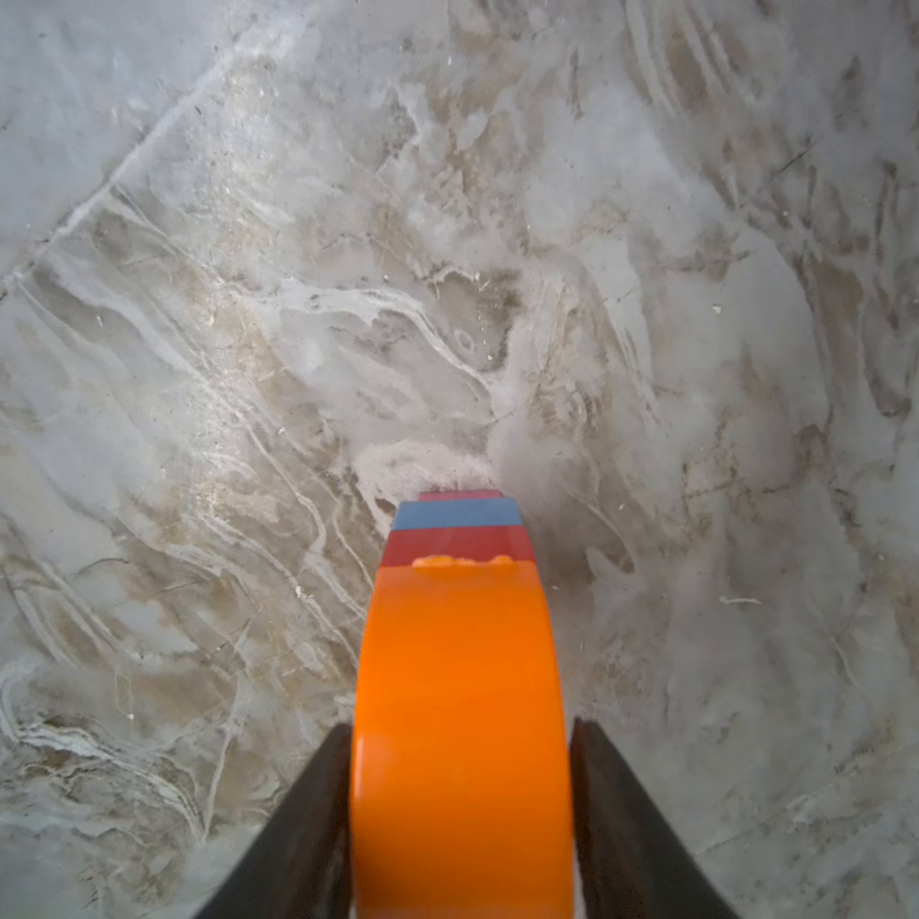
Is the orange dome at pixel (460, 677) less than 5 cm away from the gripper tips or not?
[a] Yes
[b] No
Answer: a
